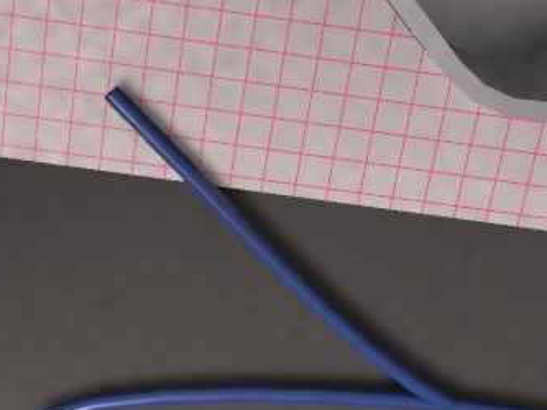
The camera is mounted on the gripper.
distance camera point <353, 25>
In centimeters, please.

29.5 centimeters

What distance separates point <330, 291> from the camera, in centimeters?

32.7 centimeters

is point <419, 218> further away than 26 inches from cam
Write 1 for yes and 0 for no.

0

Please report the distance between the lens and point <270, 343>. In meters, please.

0.333 meters

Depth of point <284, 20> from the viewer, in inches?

11.5 inches

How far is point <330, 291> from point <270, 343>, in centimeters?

2.6 centimeters

